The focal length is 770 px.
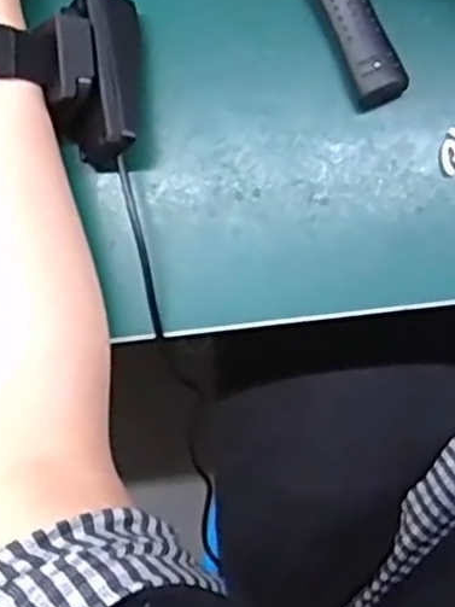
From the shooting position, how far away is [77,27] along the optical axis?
304 millimetres

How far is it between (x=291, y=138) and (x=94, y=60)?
0.093 m

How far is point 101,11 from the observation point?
1.040 ft

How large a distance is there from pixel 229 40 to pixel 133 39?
0.046 m

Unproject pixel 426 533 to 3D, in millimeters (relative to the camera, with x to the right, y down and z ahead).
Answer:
(103, 116, 416)

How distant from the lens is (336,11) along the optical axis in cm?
32.5

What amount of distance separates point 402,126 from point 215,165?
86mm

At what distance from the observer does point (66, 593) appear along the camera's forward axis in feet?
0.783

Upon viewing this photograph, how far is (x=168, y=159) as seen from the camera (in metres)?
0.344

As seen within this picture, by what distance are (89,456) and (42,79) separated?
148mm

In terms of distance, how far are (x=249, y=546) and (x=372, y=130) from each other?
0.258 meters

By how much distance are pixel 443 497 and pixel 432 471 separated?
14 mm

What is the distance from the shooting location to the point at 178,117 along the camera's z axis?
1.130ft

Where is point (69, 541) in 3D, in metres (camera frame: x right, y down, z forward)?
(-0.048, 0.072, 0.259)

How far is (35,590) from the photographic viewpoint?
0.786 ft

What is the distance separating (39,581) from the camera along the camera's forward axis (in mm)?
242

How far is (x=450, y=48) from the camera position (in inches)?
13.16

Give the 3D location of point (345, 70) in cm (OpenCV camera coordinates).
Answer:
(5.2, -10.3, 32.9)
